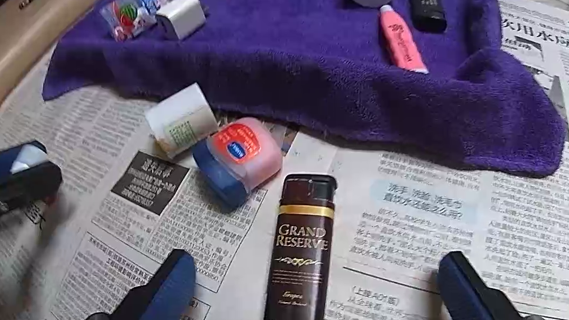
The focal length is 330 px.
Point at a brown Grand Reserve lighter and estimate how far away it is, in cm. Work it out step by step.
Position in the image: (300, 271)
Opposite edges: (269, 269), (329, 275)
Apparent size = sqrt((329 - 269)^2 + (275 - 269)^2) = 60 px
Actual size: about 2.2 cm
Distance from the camera = focal length * actual size / apparent size = 330 * 2.2 / 60 = 12.1 cm
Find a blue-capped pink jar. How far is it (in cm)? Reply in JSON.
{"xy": [237, 160], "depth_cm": 13.9}
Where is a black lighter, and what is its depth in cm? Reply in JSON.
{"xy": [427, 3], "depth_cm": 20.4}
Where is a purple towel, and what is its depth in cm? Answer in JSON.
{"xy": [300, 38], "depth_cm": 20.9}
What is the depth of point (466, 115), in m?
0.13
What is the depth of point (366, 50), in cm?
19.5
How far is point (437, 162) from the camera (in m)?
0.15
